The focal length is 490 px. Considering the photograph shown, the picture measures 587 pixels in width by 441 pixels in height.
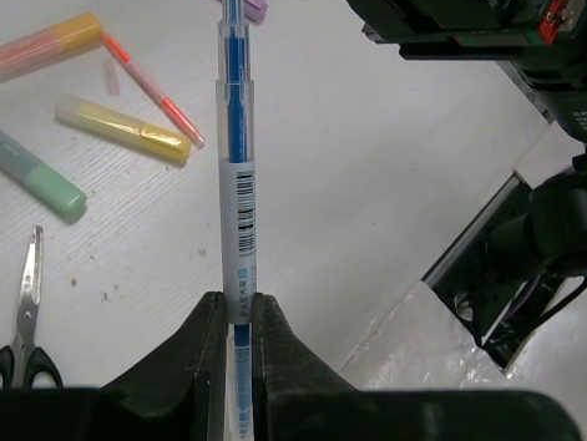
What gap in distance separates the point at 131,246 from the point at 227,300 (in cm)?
28.8

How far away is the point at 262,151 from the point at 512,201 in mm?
302

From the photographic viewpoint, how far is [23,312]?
13.83 inches

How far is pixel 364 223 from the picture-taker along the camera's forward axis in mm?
496

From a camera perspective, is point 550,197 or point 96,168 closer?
point 96,168

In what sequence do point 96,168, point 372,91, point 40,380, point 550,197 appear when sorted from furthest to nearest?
point 372,91 → point 550,197 → point 96,168 → point 40,380

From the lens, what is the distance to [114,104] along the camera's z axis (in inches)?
17.18

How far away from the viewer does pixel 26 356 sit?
1.118 feet

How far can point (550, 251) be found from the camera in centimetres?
43.2

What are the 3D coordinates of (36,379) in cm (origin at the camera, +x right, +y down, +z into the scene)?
(-18.9, 11.7, 33.9)

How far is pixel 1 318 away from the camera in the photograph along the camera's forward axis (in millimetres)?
346

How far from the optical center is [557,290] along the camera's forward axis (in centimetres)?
55.8

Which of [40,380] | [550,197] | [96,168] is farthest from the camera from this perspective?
[550,197]

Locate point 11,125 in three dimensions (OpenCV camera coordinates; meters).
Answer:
(-0.235, -0.080, 0.396)

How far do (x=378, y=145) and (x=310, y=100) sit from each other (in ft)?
0.284

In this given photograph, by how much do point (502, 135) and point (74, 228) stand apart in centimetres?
50.0

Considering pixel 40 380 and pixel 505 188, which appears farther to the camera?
pixel 505 188

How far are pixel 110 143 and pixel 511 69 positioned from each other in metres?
0.519

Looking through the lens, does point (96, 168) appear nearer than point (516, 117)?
Yes

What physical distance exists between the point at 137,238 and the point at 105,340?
8.8 cm

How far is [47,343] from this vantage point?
0.353 metres

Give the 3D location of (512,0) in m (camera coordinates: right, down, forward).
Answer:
(0.059, -0.060, 0.139)

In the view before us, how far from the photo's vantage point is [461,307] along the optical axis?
0.503 m
